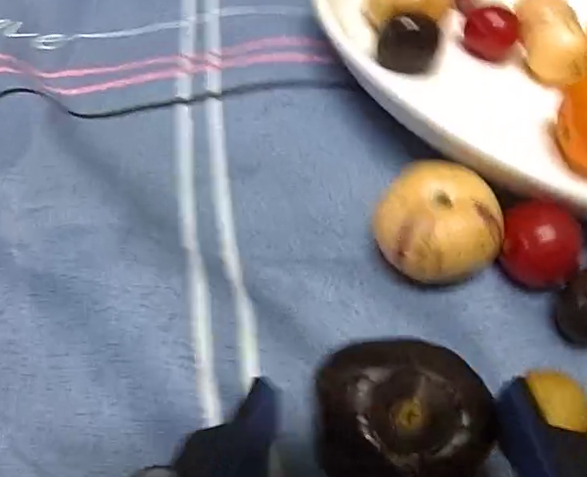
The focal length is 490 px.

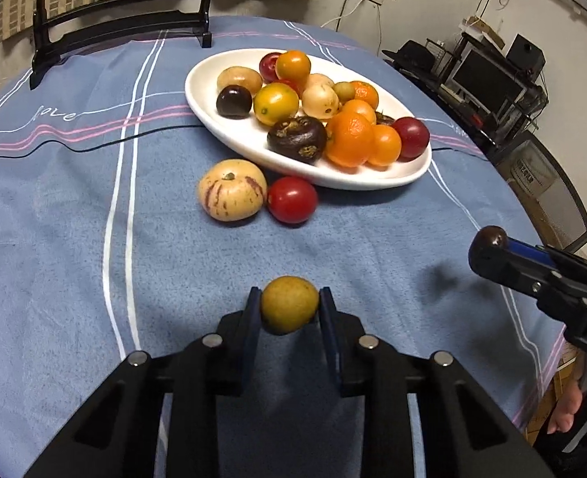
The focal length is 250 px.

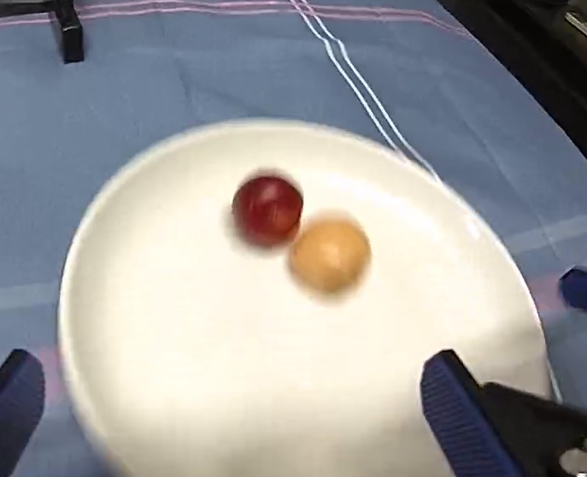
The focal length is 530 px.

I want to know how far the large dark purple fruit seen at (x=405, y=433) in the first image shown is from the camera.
Approximately 10.8 cm.
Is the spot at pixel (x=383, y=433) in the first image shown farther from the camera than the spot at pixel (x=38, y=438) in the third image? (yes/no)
No.
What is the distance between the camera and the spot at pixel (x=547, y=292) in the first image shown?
Approximately 15.8 cm.
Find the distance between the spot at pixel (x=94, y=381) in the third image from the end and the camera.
Approximately 13.0 cm.
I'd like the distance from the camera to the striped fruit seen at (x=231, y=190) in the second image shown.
Approximately 13.3 cm.
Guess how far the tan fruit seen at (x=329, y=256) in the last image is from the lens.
Approximately 26.9 cm.
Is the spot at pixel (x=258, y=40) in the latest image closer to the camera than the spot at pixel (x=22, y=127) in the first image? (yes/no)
No.
